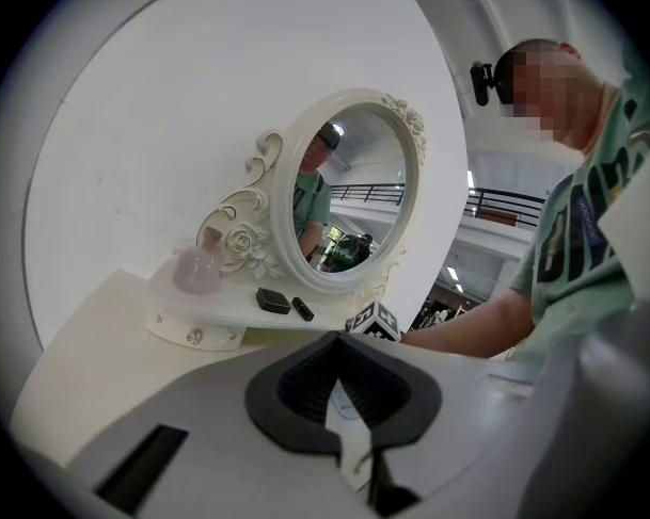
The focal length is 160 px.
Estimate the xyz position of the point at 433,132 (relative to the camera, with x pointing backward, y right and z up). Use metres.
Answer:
(-0.517, 0.486, 0.572)

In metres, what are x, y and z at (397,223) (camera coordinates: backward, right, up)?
(-0.612, 0.296, 0.148)

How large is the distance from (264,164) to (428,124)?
710 millimetres

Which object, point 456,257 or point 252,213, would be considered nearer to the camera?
point 252,213

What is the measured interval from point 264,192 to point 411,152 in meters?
0.575

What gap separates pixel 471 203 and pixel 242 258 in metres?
4.161

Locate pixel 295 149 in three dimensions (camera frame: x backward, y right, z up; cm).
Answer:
(-29.9, -6.5, 23.4)

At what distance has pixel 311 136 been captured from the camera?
0.304 meters

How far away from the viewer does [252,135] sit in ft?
0.891

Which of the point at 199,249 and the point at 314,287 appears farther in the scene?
the point at 314,287

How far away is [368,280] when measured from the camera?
575 mm

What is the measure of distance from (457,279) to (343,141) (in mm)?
5841

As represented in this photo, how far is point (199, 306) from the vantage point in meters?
0.209

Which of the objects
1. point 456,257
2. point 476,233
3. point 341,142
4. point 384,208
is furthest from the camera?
point 456,257

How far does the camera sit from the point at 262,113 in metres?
0.259

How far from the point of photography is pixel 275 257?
37.7 cm

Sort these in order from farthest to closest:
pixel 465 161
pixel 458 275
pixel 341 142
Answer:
1. pixel 458 275
2. pixel 465 161
3. pixel 341 142

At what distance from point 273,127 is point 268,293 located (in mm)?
370

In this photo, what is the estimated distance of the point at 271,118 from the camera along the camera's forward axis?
10.71 inches

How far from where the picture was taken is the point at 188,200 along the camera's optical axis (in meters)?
0.260

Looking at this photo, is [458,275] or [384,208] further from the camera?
[458,275]

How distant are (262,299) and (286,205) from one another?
0.683 ft

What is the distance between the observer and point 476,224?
2.253m
